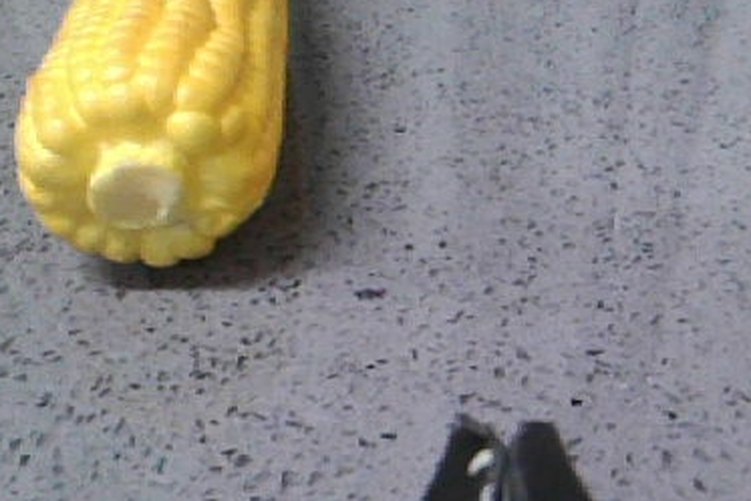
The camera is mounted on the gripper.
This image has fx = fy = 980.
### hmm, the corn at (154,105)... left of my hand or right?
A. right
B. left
B.

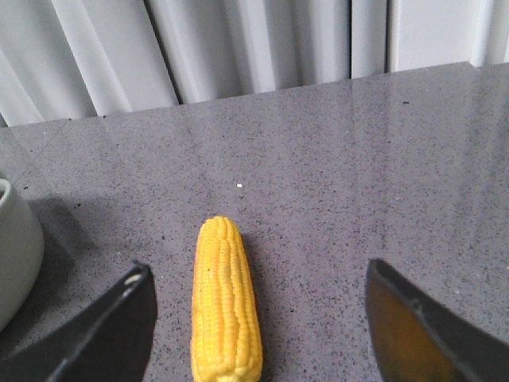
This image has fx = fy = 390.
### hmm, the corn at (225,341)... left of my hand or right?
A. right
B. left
B.

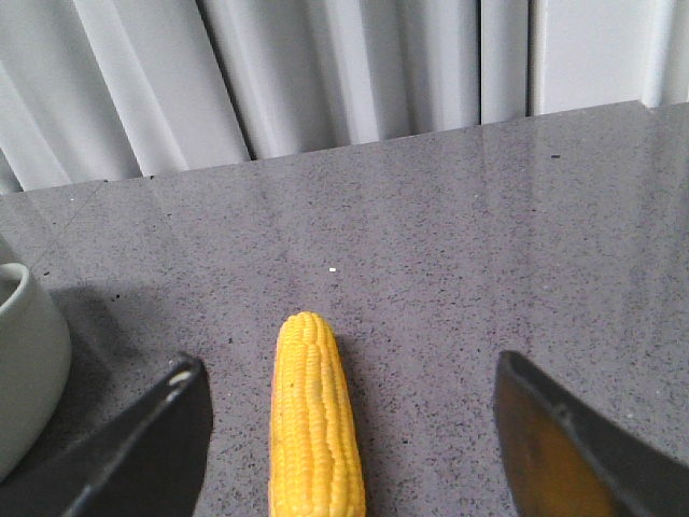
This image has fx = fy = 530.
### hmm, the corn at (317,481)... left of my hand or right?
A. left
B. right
A.

